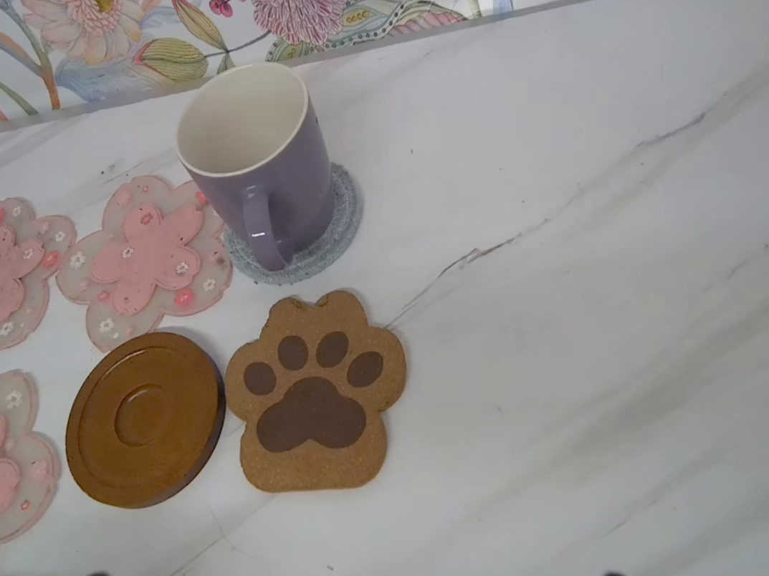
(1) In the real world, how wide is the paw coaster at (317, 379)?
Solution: ~11.4 centimetres
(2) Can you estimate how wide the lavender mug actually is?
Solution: ~7.8 centimetres
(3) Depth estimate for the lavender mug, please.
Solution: ~33.0 centimetres
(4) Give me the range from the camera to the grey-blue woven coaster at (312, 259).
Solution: ~34.1 centimetres
